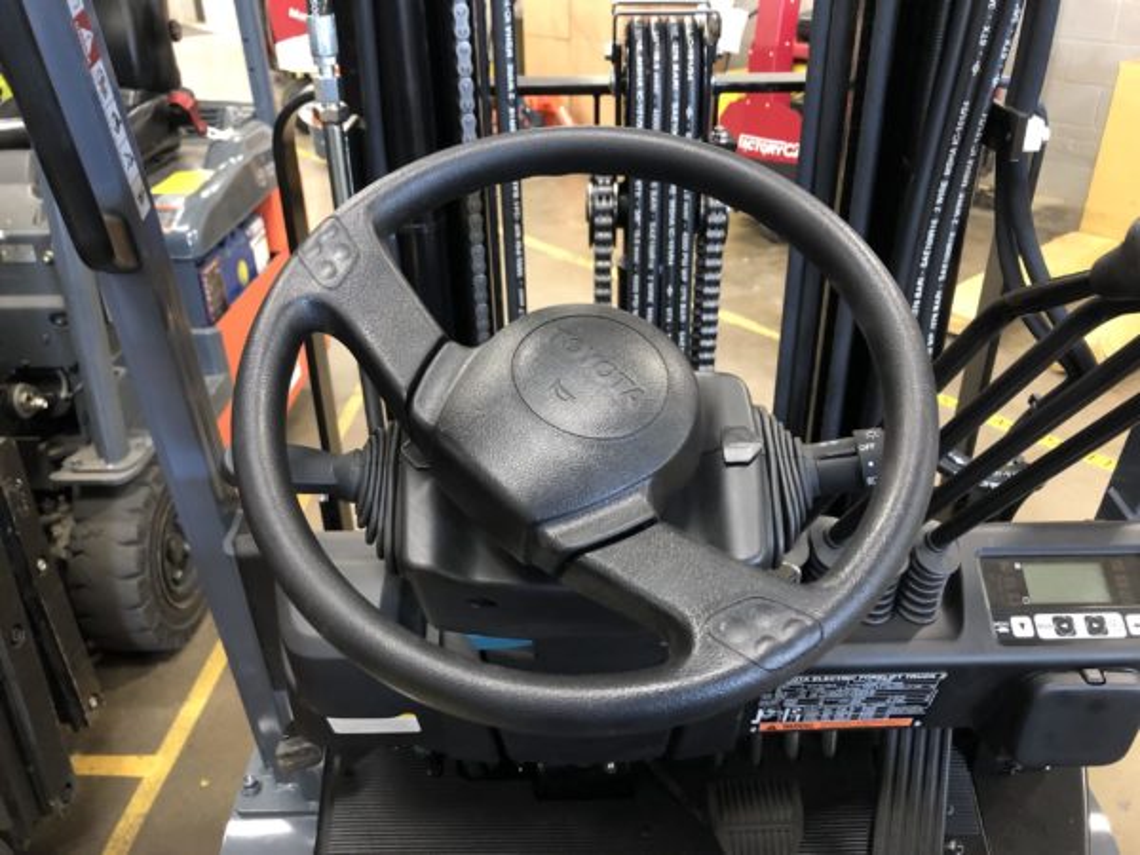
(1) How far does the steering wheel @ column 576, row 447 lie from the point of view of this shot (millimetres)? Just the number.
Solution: 720
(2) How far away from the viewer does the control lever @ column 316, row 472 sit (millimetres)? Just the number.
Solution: 791
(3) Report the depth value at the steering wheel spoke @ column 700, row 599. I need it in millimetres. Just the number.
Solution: 682
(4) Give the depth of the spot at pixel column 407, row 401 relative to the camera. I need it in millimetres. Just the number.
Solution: 755
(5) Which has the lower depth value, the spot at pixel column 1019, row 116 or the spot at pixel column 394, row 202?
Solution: spot at pixel column 394, row 202
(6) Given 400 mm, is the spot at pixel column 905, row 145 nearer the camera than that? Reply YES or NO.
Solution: NO.
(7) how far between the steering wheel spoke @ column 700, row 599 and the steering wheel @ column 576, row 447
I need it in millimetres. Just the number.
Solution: 91
